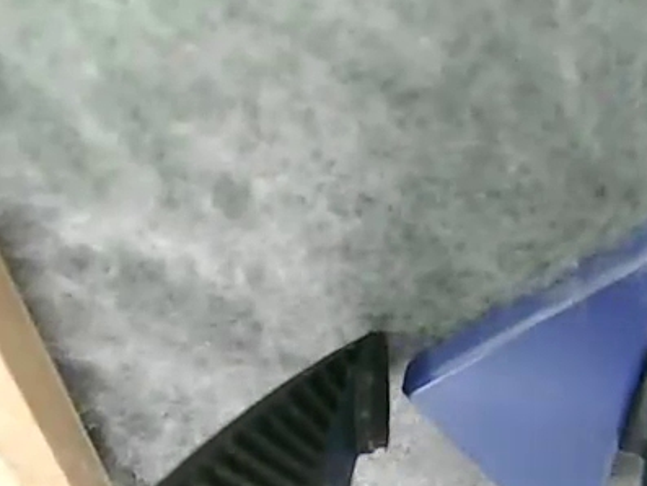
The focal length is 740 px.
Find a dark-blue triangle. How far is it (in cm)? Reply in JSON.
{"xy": [554, 374], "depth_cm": 11.2}
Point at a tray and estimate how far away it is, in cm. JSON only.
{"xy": [0, 343], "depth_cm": 11.0}
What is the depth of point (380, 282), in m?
0.110
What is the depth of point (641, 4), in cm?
8.3
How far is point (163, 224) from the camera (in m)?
0.108
